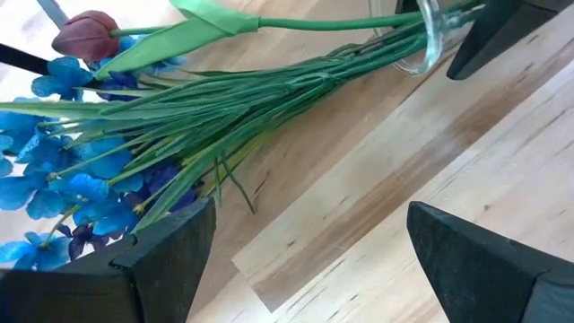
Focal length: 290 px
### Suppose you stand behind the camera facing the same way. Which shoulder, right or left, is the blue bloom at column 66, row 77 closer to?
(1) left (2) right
1

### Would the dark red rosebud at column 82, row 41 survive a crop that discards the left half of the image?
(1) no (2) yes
1

